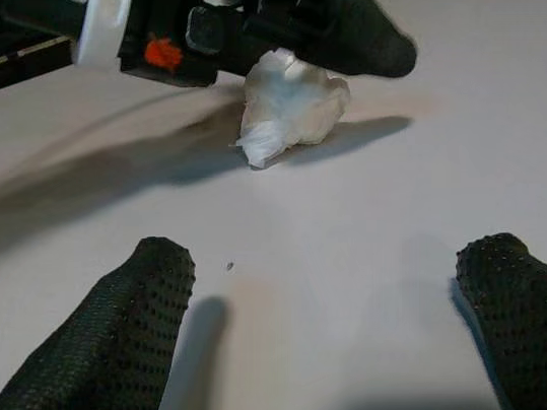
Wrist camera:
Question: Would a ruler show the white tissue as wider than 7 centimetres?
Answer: no

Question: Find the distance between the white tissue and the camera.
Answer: Estimated at 17.0 centimetres.

